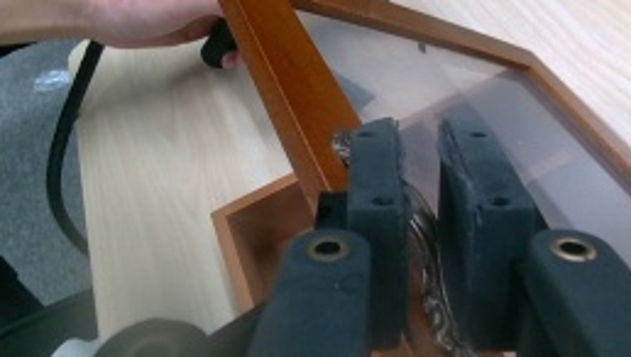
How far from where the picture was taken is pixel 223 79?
0.431m

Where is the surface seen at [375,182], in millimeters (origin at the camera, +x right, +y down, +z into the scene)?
(10, 0, 85)

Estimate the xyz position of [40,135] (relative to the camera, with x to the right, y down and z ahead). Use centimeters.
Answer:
(-73.7, -12.0, 150.7)

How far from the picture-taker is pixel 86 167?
414mm

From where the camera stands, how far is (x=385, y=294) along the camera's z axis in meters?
0.083

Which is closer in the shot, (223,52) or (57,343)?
(223,52)

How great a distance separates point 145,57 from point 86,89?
56 millimetres

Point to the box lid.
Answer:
(441, 101)

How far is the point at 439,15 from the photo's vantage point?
41.4 cm

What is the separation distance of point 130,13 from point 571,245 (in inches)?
13.16

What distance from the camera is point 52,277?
1.238 metres

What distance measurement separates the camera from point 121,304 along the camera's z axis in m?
0.342

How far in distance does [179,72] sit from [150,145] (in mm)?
75

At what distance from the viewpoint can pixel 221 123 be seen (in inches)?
15.96

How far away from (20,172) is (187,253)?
1.286 meters

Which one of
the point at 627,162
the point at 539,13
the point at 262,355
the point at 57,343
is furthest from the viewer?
the point at 57,343

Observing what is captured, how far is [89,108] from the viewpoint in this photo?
45.1 cm

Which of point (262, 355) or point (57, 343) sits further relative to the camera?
point (57, 343)
